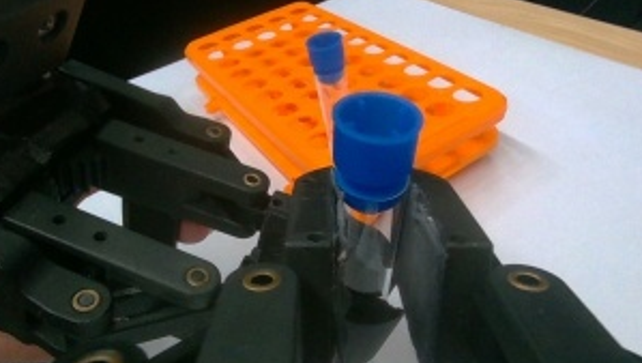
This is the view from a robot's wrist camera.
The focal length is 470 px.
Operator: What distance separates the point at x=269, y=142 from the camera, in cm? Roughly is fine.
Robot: Somewhere near 31 cm.
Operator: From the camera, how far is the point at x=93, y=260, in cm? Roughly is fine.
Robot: Around 10 cm.
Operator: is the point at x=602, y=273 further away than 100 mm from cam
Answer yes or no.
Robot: Yes.
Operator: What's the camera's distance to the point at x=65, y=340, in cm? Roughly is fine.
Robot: Roughly 10 cm.
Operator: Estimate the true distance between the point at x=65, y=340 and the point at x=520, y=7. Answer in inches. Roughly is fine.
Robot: Roughly 21 in in a straight line.
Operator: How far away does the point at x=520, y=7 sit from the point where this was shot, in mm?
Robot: That's 512 mm.
